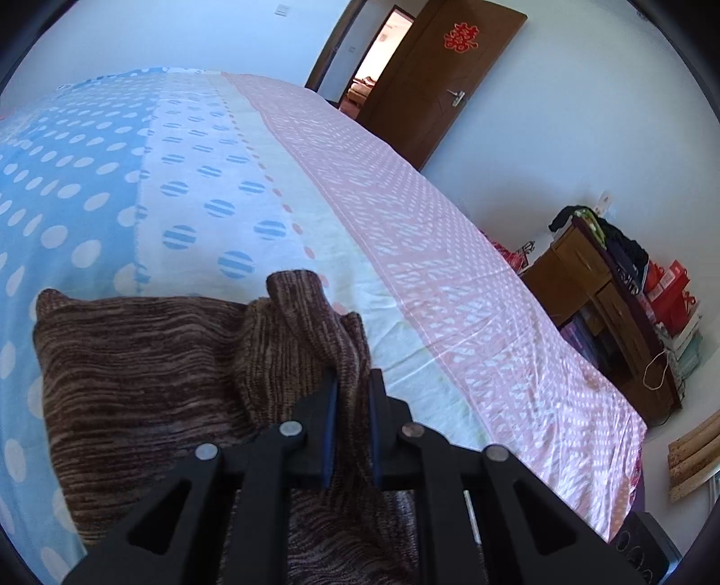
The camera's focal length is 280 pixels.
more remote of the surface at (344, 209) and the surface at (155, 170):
the surface at (344, 209)
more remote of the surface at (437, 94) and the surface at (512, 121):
the surface at (437, 94)
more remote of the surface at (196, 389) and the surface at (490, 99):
the surface at (490, 99)
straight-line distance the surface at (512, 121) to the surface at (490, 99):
0.22m
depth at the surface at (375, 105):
1.88m
